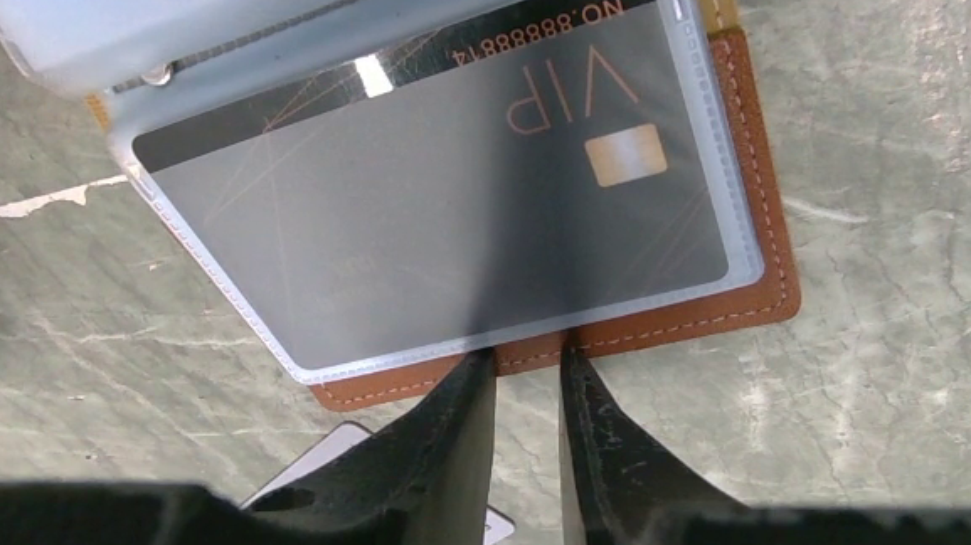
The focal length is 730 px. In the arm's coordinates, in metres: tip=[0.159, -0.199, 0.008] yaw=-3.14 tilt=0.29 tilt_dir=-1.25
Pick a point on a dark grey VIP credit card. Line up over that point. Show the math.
Dark grey VIP credit card: pixel (453, 192)
Spot straight below the gripper: (527, 363)
Offset right in the picture ≈ -0.010 m
Offset up in the picture ≈ 0.044 m
Picture right, in the arm's axes = (cos(yaw), sin(yaw)) = (cos(-3.14), sin(-3.14)) = (-1.000, -0.002)
Picture up, in the arm's axes = (-sin(yaw), cos(yaw)) = (0.002, -1.000)
Move = offset right × picture right + offset up × picture up = -0.010 × (-1.000, -0.002) + 0.044 × (0.002, -1.000) = (0.010, -0.044) m
Goal = tip + move = (0.159, -0.199) + (0.010, -0.044) = (0.169, -0.243) m
Length of the move = √(0.010² + (-0.044)²) = 0.045 m
Lined up to begin with (within 0.02 m)? 0.045 ≥ 0.02, so no
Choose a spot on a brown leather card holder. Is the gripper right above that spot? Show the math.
Brown leather card holder: pixel (689, 327)
Spot straight below the gripper: (527, 363)
Offset right in the picture ≈ 0.031 m
Offset up in the picture ≈ 0.013 m
Picture right, in the arm's axes = (cos(yaw), sin(yaw)) = (cos(-3.14), sin(-3.14)) = (-1.000, -0.002)
Picture up, in the arm's axes = (-sin(yaw), cos(yaw)) = (0.002, -1.000)
Move = offset right × picture right + offset up × picture up = 0.031 × (-1.000, -0.002) + 0.013 × (0.002, -1.000) = (-0.031, -0.013) m
Goal = tip + move = (0.159, -0.199) + (-0.031, -0.013) = (0.128, -0.212) m
Length of the move = √((-0.031)² + (-0.013)²) = 0.034 m
Lined up (within 0.02 m)? 0.034 ≥ 0.02, so no
